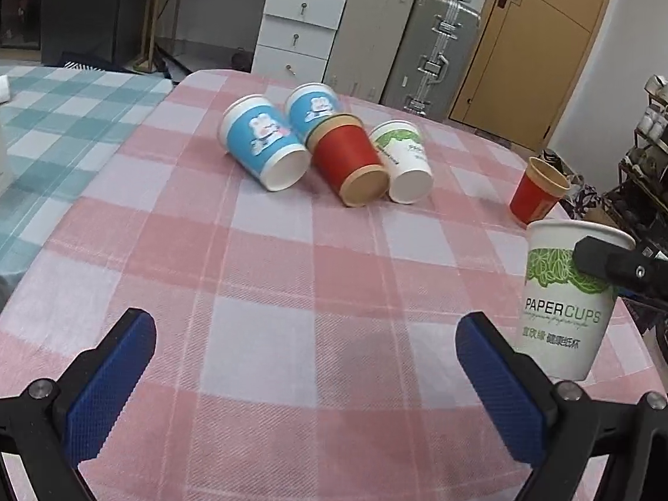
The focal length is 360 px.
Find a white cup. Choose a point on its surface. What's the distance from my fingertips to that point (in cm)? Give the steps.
Where the fingertips would meet: at (306, 307), depth ≈ 13.1 cm
White cup: at (397, 139), depth ≈ 41.8 cm
Forward = object depth − fingertip depth = 41.8 − 13.1 = 28.7 cm
Right of the fingertips ≈ 10.9 cm
Down from the fingertips ≈ -12.2 cm
Total distance = √(forward² + right² + down²) = √(28.7² + 10.9² + (-12.2)²) = 33.0 cm
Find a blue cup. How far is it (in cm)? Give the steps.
Pixel: (254, 131)
Edges: (229, 107), (300, 177)
Apparent size = √((300 − 229)² + (177 − 107)²) = 100 px
True size ≈ 10.7 cm
Depth = focal length × true size ÷ apparent size = 360 × 10.7 ÷ 100 = 38.5 cm
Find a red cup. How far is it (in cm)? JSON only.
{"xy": [541, 187], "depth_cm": 43.0}
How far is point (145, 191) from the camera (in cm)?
32.0
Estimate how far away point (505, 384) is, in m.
0.078
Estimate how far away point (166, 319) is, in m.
0.227
